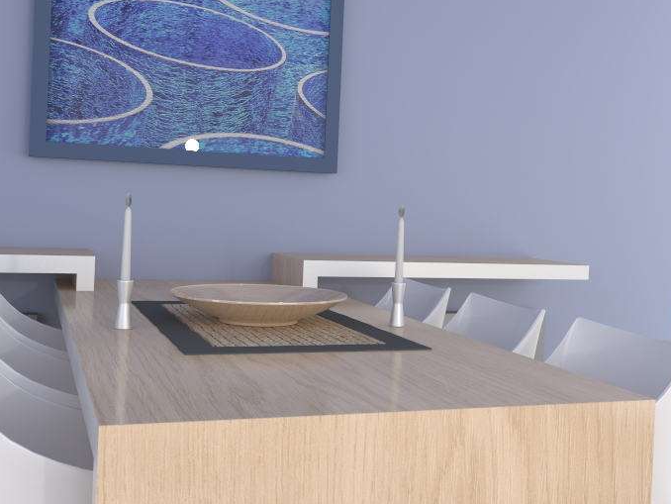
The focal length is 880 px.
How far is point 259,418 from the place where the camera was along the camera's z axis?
139 centimetres

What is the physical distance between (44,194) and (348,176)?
4.19ft

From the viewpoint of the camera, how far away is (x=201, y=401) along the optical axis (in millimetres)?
1490

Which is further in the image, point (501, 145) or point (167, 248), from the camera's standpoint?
point (501, 145)

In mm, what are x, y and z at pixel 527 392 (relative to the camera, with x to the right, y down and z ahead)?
(364, 265, 1661)

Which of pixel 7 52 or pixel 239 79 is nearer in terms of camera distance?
pixel 7 52

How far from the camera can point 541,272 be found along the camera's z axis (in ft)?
12.2

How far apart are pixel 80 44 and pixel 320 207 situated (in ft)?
3.92

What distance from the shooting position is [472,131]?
4079mm

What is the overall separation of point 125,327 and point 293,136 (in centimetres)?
166

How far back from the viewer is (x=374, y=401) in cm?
154

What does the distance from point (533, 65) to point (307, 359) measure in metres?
2.71

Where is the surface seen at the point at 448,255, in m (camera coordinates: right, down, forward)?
(0.53, 0.02, 4.08)

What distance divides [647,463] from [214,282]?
88.9 inches

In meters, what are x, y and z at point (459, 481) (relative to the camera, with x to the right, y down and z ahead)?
(0.21, 0.39, 1.51)

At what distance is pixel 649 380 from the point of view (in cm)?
206

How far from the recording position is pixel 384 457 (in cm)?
147

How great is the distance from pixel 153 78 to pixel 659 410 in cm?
242

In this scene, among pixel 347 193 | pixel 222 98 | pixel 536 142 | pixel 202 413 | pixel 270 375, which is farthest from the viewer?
pixel 536 142

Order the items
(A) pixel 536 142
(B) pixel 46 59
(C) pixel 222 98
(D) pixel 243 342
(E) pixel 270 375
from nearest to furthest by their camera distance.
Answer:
(E) pixel 270 375
(D) pixel 243 342
(B) pixel 46 59
(C) pixel 222 98
(A) pixel 536 142

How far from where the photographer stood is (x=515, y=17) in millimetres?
4114

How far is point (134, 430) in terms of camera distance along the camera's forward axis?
1.33m

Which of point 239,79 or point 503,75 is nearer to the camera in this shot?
point 239,79
